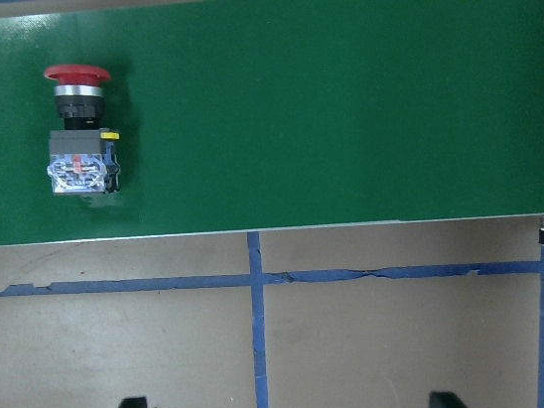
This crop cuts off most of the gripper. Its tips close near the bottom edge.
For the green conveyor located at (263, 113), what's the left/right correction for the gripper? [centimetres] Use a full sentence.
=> The lateral offset of the green conveyor located at (263, 113) from the gripper fingertips is 0.4 cm left.
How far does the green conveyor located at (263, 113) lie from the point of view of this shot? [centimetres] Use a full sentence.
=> Looking through the camera, the green conveyor located at (263, 113) is about 30.3 cm away.
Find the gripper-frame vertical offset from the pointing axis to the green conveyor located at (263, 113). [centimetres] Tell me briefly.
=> You'd move 12.3 cm up.
